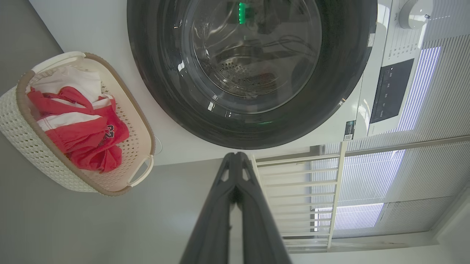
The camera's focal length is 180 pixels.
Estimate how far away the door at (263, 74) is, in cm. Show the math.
Actual span ≈ 45.3 cm
Edge pixels: (140, 74), (361, 74)
Apparent span = 361 − 140 = 221 px
Distance from the camera = focal length × actual span ÷ apparent span = 180 × 45.3 ÷ 221 = 36.9 cm
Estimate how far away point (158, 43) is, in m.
0.35
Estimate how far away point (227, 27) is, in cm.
39.2
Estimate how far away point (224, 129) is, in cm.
44.4
